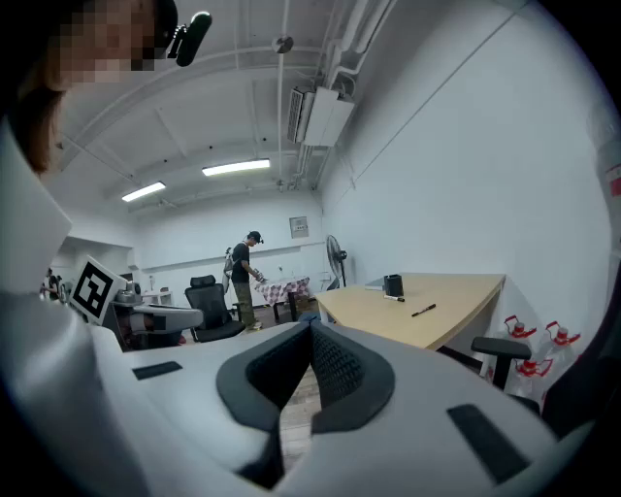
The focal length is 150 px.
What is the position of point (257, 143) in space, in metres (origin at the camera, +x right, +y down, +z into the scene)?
(-0.978, -1.942, 2.246)

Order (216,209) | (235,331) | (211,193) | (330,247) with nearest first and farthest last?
(235,331) → (330,247) → (211,193) → (216,209)

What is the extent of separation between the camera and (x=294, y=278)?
2736mm

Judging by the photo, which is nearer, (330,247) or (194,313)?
(194,313)

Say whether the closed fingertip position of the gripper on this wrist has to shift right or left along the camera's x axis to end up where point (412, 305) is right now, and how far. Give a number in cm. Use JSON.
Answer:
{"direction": "right", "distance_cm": 48.5}

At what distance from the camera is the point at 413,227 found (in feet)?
3.949

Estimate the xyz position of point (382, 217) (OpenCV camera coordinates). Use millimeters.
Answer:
(852, -378, 1628)

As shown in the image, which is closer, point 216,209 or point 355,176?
point 355,176

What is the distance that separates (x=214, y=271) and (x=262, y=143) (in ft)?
9.998

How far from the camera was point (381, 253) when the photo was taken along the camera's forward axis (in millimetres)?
1740

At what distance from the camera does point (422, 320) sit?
432 millimetres

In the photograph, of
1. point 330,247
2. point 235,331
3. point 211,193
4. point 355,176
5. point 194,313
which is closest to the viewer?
point 194,313

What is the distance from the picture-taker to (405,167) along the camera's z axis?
1150mm

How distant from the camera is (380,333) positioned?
43.5 cm

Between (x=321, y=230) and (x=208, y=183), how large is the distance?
304.1 cm

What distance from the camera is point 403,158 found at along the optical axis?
1.142m

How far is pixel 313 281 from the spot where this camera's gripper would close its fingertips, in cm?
357.5

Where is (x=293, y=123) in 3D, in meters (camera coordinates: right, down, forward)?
(-0.244, -1.727, 1.643)

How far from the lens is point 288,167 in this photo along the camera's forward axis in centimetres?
305.9

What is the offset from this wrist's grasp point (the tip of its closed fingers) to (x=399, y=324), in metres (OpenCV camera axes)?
(0.333, 0.226, 0.355)

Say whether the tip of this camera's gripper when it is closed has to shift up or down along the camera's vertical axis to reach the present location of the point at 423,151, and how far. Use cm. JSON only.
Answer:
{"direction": "up", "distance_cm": 86.9}

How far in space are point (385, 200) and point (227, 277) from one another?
2.995m

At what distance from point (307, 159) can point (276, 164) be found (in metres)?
0.697

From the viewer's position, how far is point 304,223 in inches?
144.05

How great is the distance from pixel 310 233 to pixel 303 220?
0.376 m

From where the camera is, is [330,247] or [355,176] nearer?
[355,176]

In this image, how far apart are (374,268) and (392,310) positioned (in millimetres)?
1427
